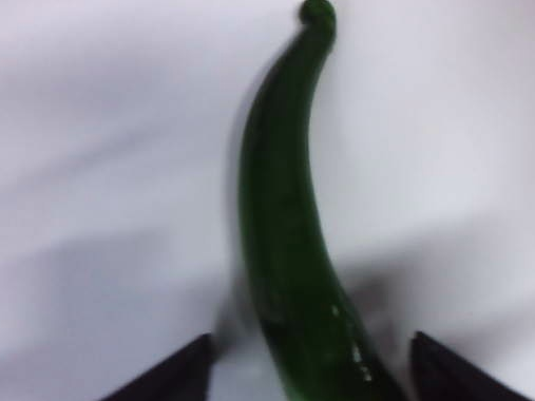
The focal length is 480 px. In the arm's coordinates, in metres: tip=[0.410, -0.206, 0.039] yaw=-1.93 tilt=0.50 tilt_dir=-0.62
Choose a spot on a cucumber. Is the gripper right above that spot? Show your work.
Cucumber: at (309, 317)
Spot straight below the gripper: (311, 349)
Gap right in the image ≈ -0.003 m
Gap up in the image ≈ 0.010 m
Image right, in the arm's axes = (cos(yaw), sin(yaw)) = (cos(-1.93), sin(-1.93)) = (-0.352, -0.936)
Image up, in the arm's axes = (-sin(yaw), cos(yaw)) = (0.936, -0.352)
Move = gap right · image right + gap up · image up = -0.003 · (-0.352, -0.936) + 0.010 · (0.936, -0.352) = (0.010, -0.001) m
Goal = tip + move = (0.410, -0.206) + (0.010, -0.001) = (0.420, -0.207) m
Distance to move = √(0.010² + (-0.001)²) = 0.010 m
Lined up (within 0.02 m)? 0.010 < 0.02, so yes
